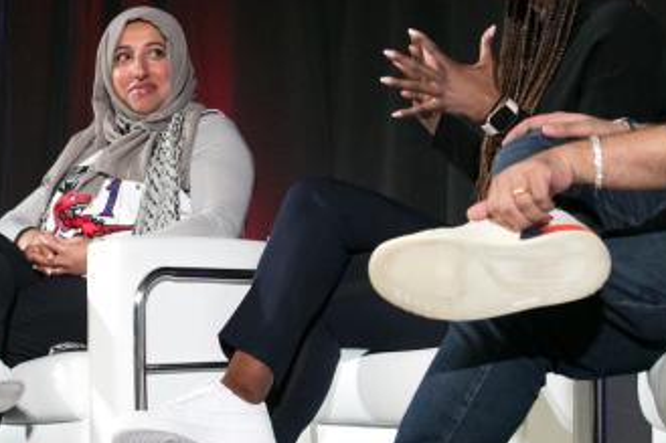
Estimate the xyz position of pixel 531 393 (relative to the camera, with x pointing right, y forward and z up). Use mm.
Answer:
(238, 2280, -206)

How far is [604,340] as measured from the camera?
2.34 m

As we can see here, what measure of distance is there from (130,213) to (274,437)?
50.9 inches

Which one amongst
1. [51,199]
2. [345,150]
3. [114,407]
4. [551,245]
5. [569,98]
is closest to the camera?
[551,245]

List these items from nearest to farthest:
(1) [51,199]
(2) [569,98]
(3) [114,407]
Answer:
1. (2) [569,98]
2. (3) [114,407]
3. (1) [51,199]

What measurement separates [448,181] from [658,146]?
221 centimetres

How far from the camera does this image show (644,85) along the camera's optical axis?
8.25 ft

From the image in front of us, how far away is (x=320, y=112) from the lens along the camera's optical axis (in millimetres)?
4642

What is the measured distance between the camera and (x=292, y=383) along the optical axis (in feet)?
8.99

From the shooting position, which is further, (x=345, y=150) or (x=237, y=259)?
(x=345, y=150)

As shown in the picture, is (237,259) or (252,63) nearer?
(237,259)

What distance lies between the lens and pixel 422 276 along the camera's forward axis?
6.75ft

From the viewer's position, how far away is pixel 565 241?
2.04 metres

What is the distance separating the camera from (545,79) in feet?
9.14

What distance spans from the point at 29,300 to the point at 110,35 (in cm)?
71

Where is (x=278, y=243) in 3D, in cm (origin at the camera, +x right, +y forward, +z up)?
(-7, 257, -3)

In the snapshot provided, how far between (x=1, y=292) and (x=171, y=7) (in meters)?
1.81

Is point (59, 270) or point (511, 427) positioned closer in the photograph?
point (511, 427)

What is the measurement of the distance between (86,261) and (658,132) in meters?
1.52

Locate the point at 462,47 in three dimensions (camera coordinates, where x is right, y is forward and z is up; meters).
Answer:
(0.30, 4.33, 0.40)

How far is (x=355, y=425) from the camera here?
9.87 ft

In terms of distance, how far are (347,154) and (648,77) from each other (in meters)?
2.08

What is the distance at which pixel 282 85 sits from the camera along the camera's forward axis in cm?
473
